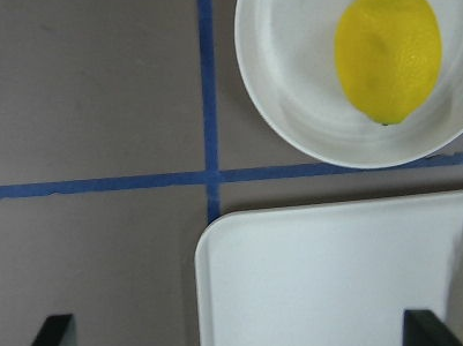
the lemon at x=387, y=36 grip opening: 2.8 inches.
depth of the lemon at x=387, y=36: 12.6 inches.
